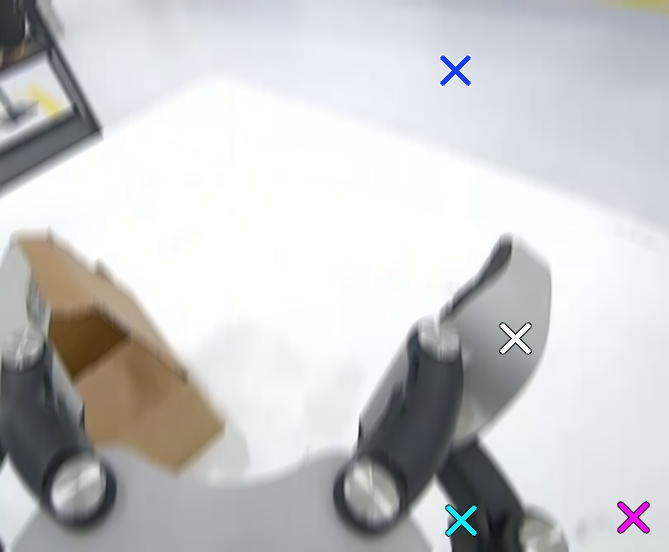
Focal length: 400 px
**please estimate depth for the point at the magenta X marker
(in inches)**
9.6 in

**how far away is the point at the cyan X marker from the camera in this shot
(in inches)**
3.6 in

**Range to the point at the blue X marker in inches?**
73.9 in

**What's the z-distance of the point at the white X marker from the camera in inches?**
3.5 in

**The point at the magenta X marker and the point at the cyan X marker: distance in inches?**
8.4 in

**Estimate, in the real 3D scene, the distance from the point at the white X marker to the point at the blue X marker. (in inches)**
82.3 in

